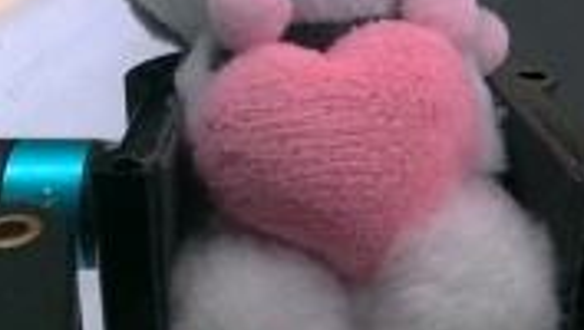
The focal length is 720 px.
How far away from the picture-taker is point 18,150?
86 millimetres

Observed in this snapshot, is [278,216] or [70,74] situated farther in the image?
[70,74]

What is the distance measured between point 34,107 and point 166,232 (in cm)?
18.2

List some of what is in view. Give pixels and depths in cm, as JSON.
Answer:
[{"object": "small plush toy", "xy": [315, 34], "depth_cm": 6.8}]

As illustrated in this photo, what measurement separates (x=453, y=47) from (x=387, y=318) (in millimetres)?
24

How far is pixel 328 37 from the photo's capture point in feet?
0.223

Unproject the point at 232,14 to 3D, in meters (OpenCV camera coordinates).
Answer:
(-0.005, -0.014, 0.063)

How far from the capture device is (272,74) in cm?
6.0

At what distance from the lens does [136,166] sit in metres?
0.069

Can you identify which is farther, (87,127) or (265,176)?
(87,127)

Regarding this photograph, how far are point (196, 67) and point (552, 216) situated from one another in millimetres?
39

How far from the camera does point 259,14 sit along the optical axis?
2.50 inches

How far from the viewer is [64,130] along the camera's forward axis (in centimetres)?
23.2

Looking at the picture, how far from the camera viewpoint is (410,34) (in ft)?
0.203

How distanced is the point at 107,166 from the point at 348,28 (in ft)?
0.089

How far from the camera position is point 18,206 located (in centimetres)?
7.5

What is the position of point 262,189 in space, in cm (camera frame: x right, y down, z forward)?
(-0.2, 0.2, 5.9)
